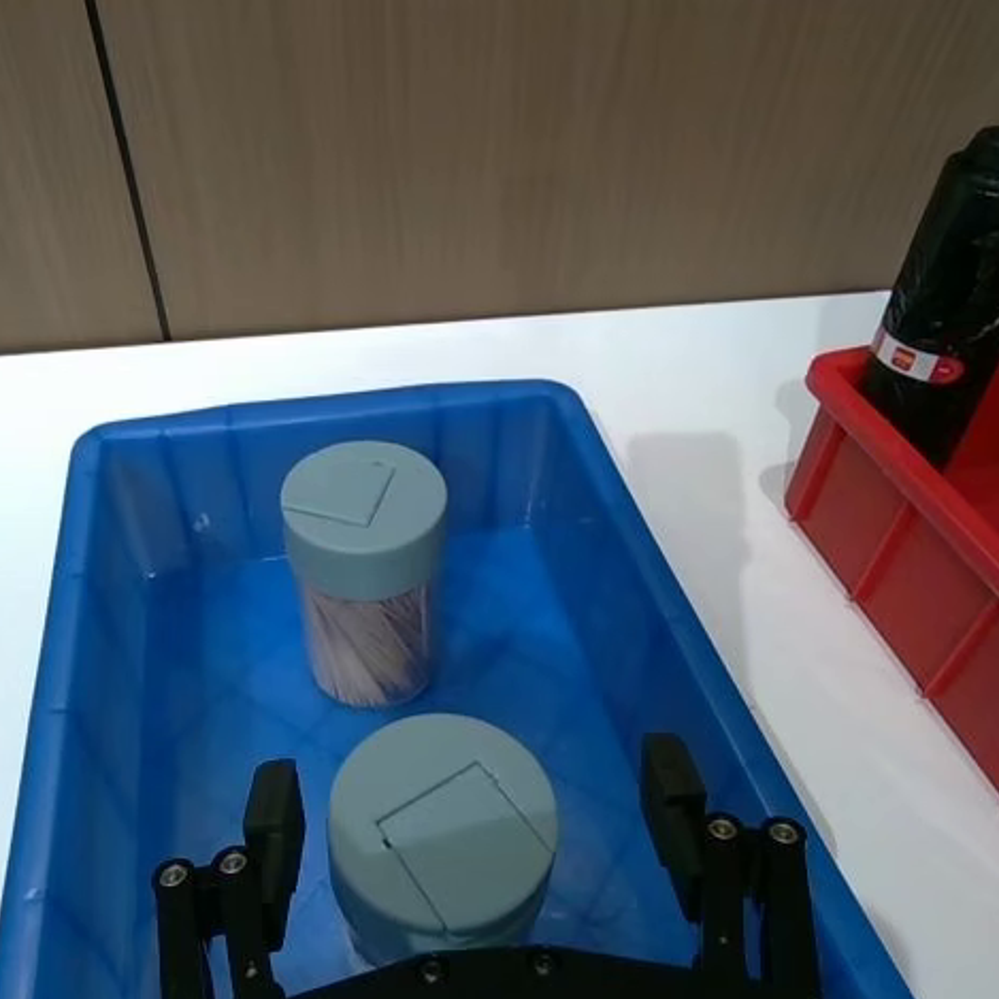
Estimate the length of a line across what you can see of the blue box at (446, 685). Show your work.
Real span: about 17.1 cm
Opposite edges: (31, 732), (714, 655)
Apparent span = sqrt((714 - 31)^2 + (732 - 655)^2) = 687 px
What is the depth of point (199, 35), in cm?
35.9
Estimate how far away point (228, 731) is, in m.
0.272
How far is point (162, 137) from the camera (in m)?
0.384
